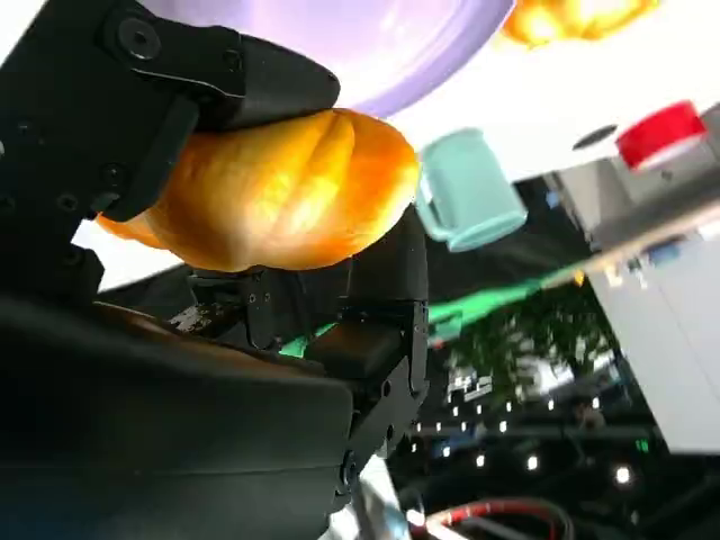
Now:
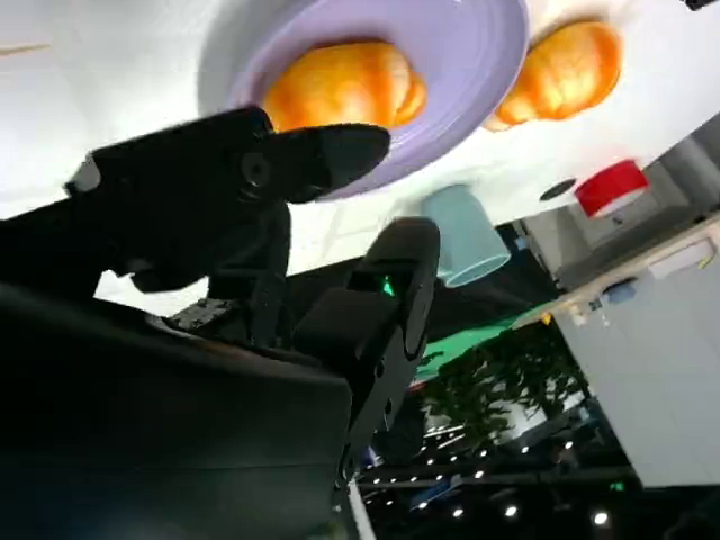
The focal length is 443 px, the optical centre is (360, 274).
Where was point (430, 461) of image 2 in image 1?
[456, 412]
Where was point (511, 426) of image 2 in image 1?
[537, 383]
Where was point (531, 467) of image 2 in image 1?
[555, 422]
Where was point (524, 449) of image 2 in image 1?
[550, 405]
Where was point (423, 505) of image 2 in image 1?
[446, 453]
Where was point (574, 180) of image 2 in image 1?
[614, 126]
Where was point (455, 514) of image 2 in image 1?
[476, 462]
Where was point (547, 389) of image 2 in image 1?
[576, 349]
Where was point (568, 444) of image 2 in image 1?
[595, 402]
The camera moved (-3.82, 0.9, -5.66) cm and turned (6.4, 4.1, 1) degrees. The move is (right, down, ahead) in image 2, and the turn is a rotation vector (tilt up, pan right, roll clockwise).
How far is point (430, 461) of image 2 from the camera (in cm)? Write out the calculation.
Match in image 1: (456, 412)
Lens distortion: small
With the camera's turn undone = (456, 412) rotated by (-6.4, -4.1, -1) degrees = (429, 465)
Disparity in y = 465 - 461 = 4 px, too small to triangulate
Depth by eye ≈ 407.0 cm
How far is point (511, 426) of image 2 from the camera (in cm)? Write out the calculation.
Match in image 1: (537, 383)
Lens distortion: small
With the camera's turn undone = (537, 383) rotated by (-6.4, -4.1, -1) degrees = (509, 431)
Disparity in y = 431 - 426 = 5 px, too small to triangulate
Depth by eye ≈ 337.1 cm
